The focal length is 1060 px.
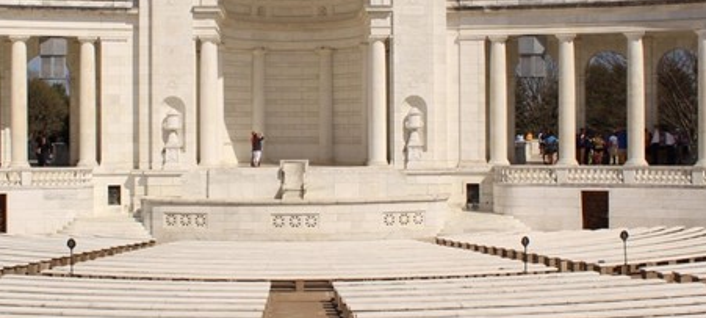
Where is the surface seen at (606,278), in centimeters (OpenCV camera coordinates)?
(662, 310, 2838)

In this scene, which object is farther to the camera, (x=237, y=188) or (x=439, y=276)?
(x=237, y=188)

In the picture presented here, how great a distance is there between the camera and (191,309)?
23108mm

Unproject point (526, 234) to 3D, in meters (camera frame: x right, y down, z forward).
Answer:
(7.21, 3.11, 44.85)

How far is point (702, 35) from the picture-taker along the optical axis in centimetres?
5128

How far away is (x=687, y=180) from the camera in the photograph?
4852 cm

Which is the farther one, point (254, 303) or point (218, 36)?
point (218, 36)

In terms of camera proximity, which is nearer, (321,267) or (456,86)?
(321,267)

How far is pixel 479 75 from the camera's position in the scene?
5481 centimetres

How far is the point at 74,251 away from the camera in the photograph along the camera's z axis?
3648cm

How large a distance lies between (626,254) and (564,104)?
1863cm

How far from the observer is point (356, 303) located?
24614 millimetres

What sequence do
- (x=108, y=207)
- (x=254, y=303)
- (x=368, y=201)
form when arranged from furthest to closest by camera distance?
(x=108, y=207) → (x=368, y=201) → (x=254, y=303)

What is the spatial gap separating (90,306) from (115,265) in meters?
9.51

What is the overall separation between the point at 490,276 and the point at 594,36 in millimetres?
29077

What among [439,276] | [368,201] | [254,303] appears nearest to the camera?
[254,303]

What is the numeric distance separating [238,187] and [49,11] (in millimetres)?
13563

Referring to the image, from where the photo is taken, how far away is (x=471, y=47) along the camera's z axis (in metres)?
54.6

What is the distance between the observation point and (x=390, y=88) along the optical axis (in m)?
53.8

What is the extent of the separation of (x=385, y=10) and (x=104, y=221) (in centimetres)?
1732

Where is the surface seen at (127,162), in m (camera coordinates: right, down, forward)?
(-11.57, 0.17, 53.95)

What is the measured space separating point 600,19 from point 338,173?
49.7 feet

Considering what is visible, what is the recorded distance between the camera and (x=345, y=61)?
6010 cm
